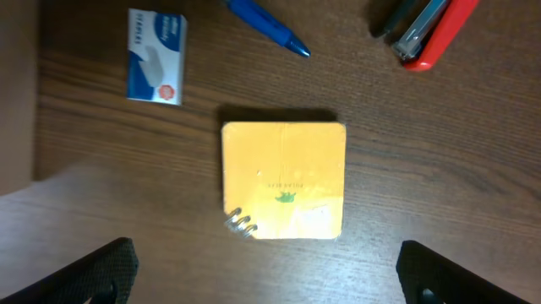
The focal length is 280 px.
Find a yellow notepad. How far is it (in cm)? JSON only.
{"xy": [284, 156], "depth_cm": 18.0}
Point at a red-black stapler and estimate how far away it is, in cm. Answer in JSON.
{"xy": [419, 47], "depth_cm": 16.9}
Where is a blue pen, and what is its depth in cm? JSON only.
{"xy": [264, 19], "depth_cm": 16.6}
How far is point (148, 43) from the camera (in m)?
0.16
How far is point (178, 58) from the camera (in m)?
0.16
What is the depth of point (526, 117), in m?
0.20
